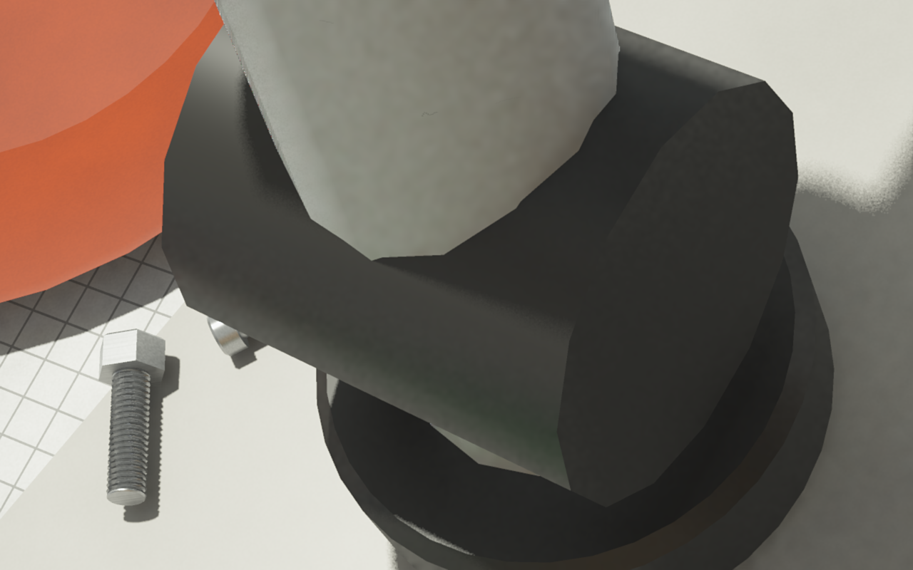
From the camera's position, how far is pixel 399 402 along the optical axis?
0.47 m

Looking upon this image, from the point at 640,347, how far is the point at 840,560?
0.339 feet

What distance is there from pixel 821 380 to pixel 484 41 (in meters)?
0.16

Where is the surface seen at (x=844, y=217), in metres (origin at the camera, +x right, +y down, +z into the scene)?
(0.093, -0.016, 0.569)

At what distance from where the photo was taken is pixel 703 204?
0.46 meters

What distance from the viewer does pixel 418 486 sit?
1.736ft

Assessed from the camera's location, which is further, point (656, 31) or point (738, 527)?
point (656, 31)

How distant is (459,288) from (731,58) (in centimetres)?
18.3

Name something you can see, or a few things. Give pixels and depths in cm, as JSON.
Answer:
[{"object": "bolt", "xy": [129, 424], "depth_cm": 58.6}]

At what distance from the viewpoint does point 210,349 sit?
1.980ft

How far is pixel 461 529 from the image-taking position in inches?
20.52

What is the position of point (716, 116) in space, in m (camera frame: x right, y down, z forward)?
(0.049, -0.032, 0.445)

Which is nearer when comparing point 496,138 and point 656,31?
point 496,138

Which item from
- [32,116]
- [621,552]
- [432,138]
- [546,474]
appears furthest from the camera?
[32,116]

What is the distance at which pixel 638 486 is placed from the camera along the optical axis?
0.48m

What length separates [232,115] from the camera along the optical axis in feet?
1.52

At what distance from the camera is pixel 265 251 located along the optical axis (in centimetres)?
46.5

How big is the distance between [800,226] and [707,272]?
108 mm
